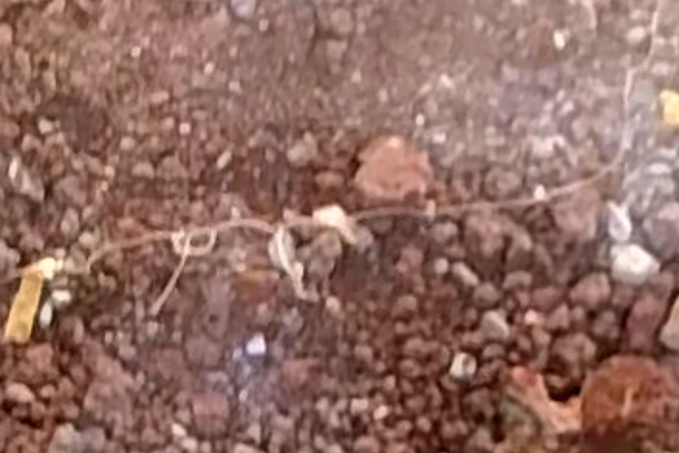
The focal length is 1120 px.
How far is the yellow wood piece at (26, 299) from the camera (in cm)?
63.7
